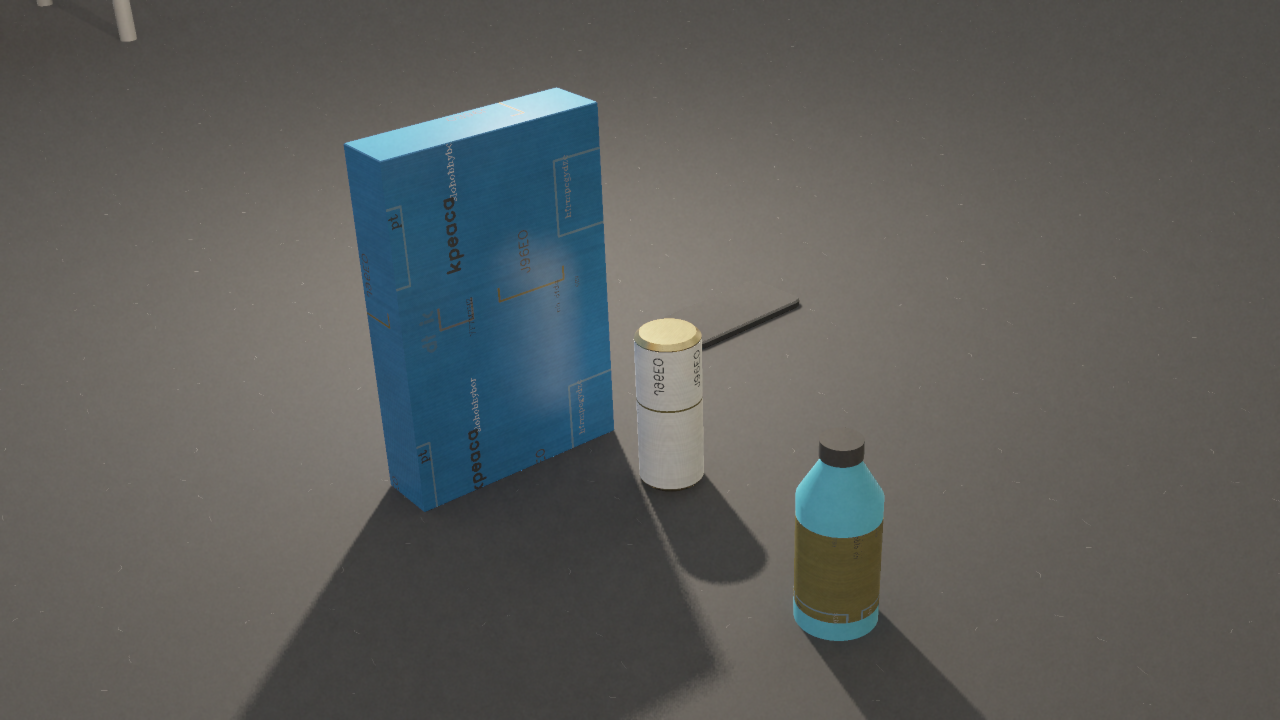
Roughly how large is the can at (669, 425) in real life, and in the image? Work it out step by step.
Physical size ≈ 14.0 cm
Opposite edges: (667, 319), (671, 491)
Size in the image = √((671 - 667)² + (491 - 319)²) = 172 px
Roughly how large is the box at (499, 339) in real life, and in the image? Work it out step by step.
Physical size ≈ 30.2 cm
Opposite edges: (468, 111), (518, 471)
Size in the image = √((518 - 468)² + (471 - 111)²) = 363 px
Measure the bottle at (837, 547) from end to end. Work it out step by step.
Physical size ≈ 15.1 cm
Opposite edges: (833, 640), (843, 428)
Size in the image = √((843 - 833)² + (640 - 428)²) = 212 px
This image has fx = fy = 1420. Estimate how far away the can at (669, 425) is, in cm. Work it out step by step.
Distance = focal length × physical size / size in the image = 1420 × 14.0 / 172 = 115.6 cm
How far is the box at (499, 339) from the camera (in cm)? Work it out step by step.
Distance = focal length × physical size / size in the image = 1420 × 30.2 / 363 = 118.1 cm
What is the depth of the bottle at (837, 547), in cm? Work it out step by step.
Distance = focal length × physical size / size in the image = 1420 × 15.1 / 212 = 101.1 cm
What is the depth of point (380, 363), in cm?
111.2
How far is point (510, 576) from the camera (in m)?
1.059
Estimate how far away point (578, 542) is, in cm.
109.4
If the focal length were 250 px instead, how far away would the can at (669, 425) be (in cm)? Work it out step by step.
Distance = focal length × physical size / size in the image = 250 × 14.0 / 172 = 20.3 cm
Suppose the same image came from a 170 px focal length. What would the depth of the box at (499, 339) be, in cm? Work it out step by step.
Distance = focal length × physical size / size in the image = 170 × 30.2 / 363 = 14.1 cm
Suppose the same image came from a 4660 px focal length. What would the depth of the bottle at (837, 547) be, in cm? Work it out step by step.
Distance = focal length × physical size / size in the image = 4660 × 15.1 / 212 = 331.9 cm
